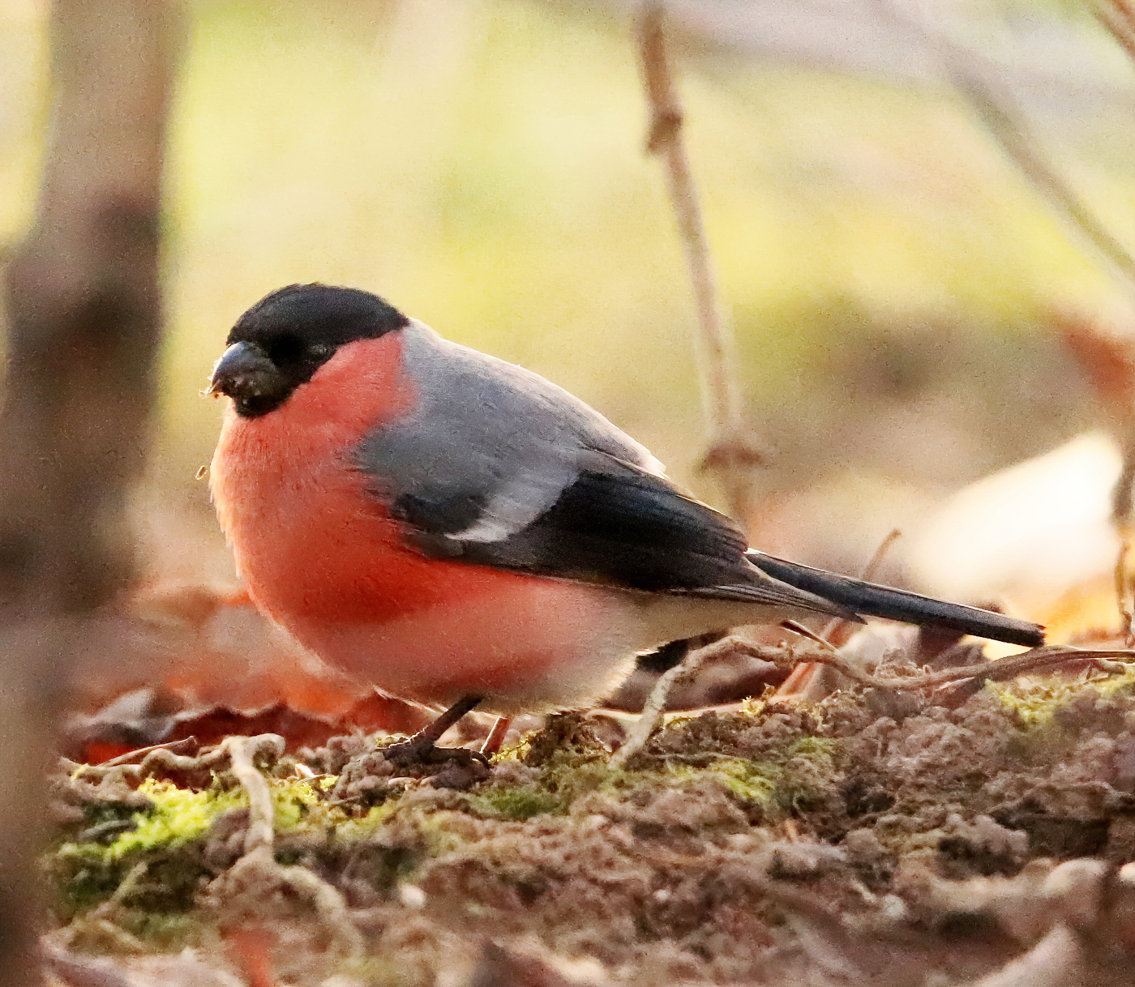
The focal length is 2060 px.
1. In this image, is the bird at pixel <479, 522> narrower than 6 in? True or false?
true
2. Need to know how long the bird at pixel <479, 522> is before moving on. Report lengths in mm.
150 mm
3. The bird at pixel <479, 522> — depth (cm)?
35.1 cm
